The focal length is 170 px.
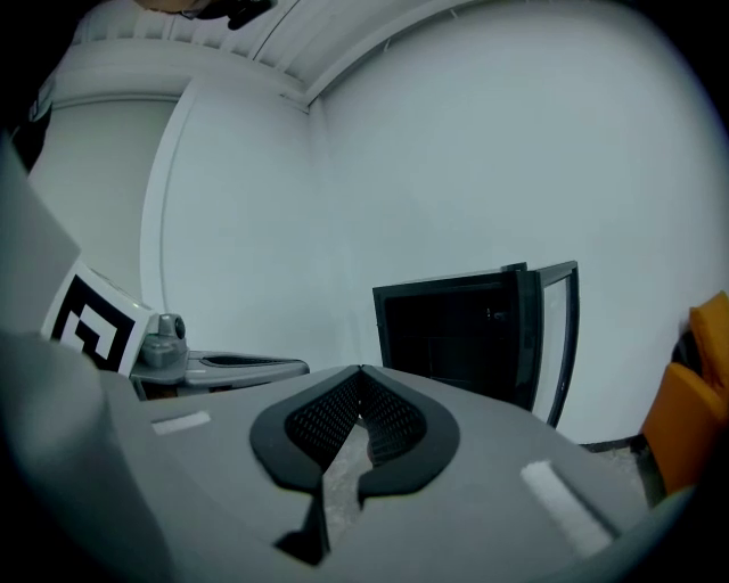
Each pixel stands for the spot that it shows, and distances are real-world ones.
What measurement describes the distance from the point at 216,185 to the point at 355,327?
1.15m

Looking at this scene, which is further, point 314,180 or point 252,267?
point 314,180

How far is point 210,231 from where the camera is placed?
0.64 metres

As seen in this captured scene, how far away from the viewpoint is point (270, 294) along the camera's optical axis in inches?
33.64

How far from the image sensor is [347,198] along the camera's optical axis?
1.02 m

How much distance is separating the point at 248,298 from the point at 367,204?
82.8 centimetres

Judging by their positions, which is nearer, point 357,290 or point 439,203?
point 439,203

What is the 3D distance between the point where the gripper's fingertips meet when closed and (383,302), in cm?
39.0

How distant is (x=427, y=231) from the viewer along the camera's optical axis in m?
0.78

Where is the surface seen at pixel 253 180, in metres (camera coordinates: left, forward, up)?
(0.645, 0.800, 0.622)

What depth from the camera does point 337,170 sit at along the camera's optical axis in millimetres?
1047

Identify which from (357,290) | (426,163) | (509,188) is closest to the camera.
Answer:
(509,188)

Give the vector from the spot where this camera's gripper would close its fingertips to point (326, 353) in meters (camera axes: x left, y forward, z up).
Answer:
(0.246, 0.970, -0.382)

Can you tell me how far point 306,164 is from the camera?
109.5cm

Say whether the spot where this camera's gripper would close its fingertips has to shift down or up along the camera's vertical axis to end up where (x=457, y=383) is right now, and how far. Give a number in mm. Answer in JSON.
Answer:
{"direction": "down", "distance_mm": 374}

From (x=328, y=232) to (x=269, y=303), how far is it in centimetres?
61.0

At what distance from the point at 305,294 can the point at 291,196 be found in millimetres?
643

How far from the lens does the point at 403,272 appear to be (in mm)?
877

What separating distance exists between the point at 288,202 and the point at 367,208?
503mm

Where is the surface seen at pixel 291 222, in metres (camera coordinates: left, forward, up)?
(0.456, 0.980, 0.403)

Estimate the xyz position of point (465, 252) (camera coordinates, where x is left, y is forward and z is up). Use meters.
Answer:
(-0.441, 0.685, 0.155)

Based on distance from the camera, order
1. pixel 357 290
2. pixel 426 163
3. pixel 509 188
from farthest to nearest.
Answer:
pixel 357 290
pixel 426 163
pixel 509 188

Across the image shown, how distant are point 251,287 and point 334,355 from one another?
2.257 feet

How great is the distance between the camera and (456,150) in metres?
0.62

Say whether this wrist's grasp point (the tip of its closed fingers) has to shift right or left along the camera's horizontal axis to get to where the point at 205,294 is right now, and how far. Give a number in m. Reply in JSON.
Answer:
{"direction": "left", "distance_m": 0.709}

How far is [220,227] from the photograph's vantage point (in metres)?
0.67

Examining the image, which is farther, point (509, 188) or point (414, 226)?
point (414, 226)
